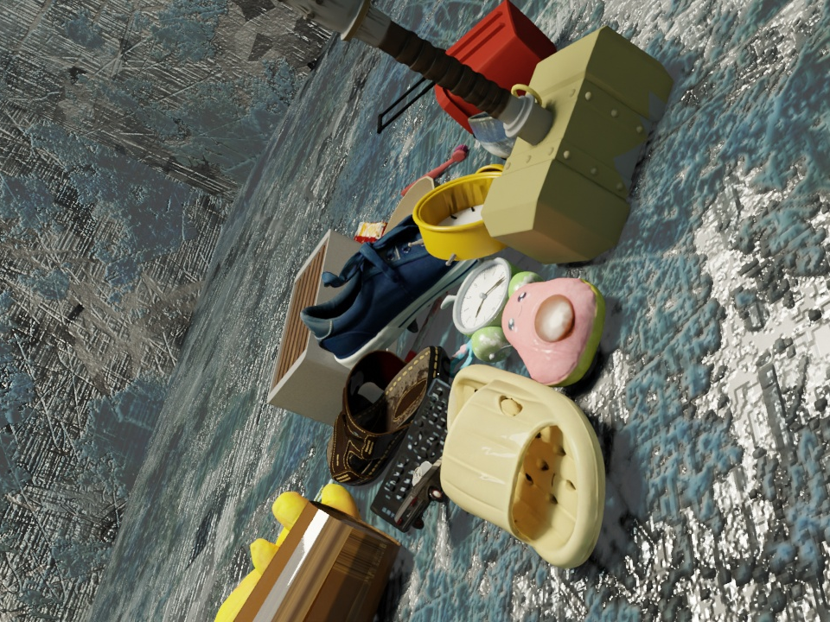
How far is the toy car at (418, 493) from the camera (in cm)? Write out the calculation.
Edges: (442, 457), (413, 527)
Real size across the view ≈ 6.7 cm
Size in the image = √((442 − 413)² + (527 − 457)²) = 76 px
Focal length ≈ 790 px
Depth = focal length × real size / size in the image = 790 × 6.7 / 76 = 69.6 cm
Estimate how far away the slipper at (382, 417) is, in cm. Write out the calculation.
Edges: (433, 346), (336, 481)
Real size across the view ≈ 18.4 cm
Size in the image = √((433 − 336)² + (481 − 346)²) = 166 px
Depth = focal length × real size / size in the image = 790 × 18.4 / 166 = 87.6 cm
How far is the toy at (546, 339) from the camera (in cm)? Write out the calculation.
Edges: (555, 278), (554, 386)
Real size across the view ≈ 8.8 cm
Size in the image = √((555 − 554)² + (386 − 278)²) = 108 px
Depth = focal length × real size / size in the image = 790 × 8.8 / 108 = 64.4 cm
